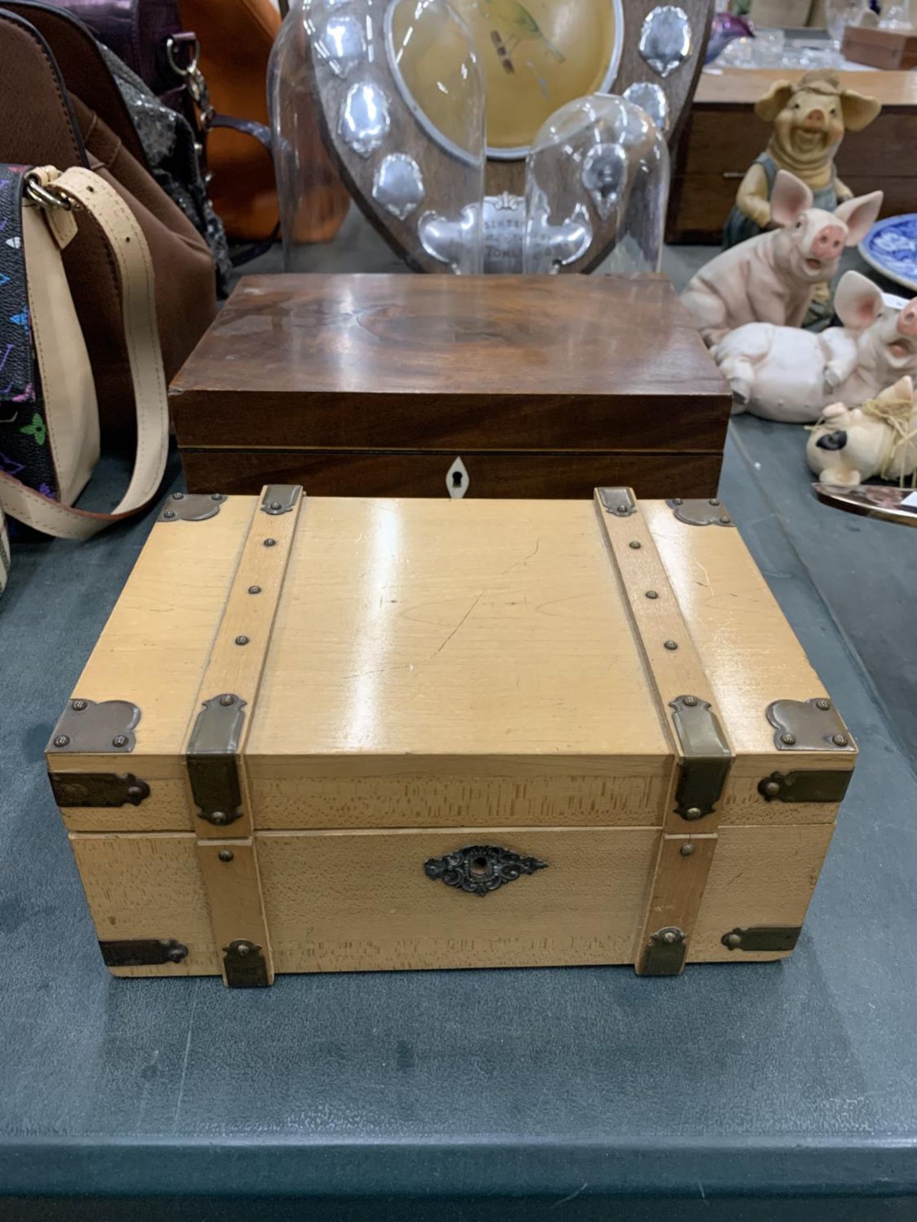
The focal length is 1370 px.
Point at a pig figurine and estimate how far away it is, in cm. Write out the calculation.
Position in the image: (777, 263)
Edge pixels: (698, 324), (879, 192)
Span in the image = √((879 − 698)² + (324 − 192)²) = 224 px
True span ≈ 14.5 cm
Distance from the camera = focal length × true span ÷ span in the image = 1370 × 14.5 ÷ 224 = 88.7 cm
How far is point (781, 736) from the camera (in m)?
0.520
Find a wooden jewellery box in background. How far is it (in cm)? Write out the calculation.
Position in the image: (445, 743)
Edge pixels: (48, 749), (849, 737)
Span in the image = √((849 − 48)² + (749 − 737)²) = 801 px
True span ≈ 31.4 cm
Distance from the camera = focal length × true span ÷ span in the image = 1370 × 31.4 ÷ 801 = 53.7 cm
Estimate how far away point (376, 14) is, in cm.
85.4
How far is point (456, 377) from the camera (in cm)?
68.5
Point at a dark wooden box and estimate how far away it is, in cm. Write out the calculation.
Position in the image: (450, 387)
Edge pixels: (171, 387), (729, 397)
Span in the image = √((729 − 171)² + (397 − 387)²) = 558 px
True span ≈ 28.2 cm
Distance from the camera = focal length × true span ÷ span in the image = 1370 × 28.2 ÷ 558 = 69.2 cm
